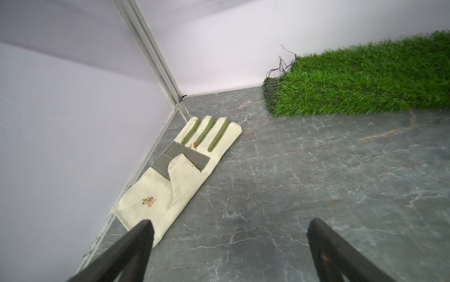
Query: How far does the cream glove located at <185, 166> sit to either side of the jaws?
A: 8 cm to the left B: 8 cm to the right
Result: A
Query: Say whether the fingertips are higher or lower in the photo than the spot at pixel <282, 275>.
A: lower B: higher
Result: B
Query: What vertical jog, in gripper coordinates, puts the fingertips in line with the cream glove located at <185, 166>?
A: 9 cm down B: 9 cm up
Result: A
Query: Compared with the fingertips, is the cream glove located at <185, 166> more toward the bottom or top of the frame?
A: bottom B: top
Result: B
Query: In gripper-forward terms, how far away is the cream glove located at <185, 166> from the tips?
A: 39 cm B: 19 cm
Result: B
